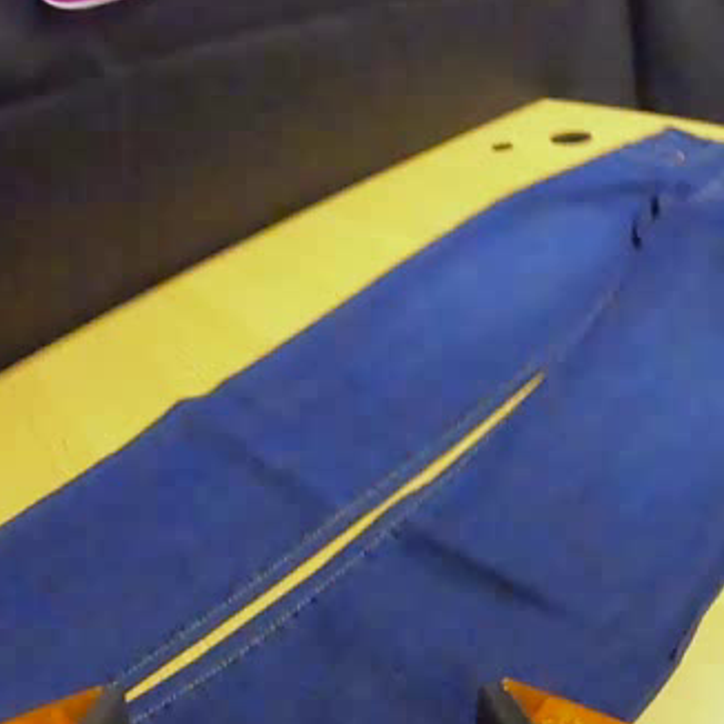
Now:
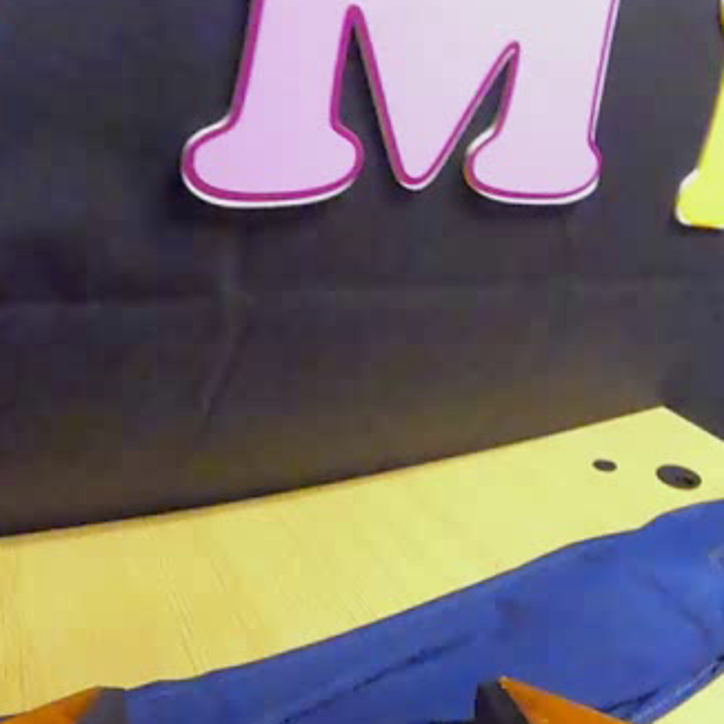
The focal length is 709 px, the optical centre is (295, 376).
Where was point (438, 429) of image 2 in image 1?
[345, 161]
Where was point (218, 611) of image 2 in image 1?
[226, 341]
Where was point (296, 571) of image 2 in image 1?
[278, 296]
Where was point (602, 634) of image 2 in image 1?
[558, 249]
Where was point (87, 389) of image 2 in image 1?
[38, 187]
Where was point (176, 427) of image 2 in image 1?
[123, 205]
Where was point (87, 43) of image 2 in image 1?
out of view
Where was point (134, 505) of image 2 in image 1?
[120, 294]
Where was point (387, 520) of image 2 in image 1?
[338, 243]
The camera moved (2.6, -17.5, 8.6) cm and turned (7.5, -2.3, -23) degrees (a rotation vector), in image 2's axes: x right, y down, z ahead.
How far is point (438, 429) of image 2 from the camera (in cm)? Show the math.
In image 1: (345, 161)
Lens distortion: too large to triangulate
Estimated depth ~ 65.4 cm
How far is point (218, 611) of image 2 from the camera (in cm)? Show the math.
In image 1: (226, 341)
Lens distortion: too large to triangulate
Estimated depth ~ 50.9 cm
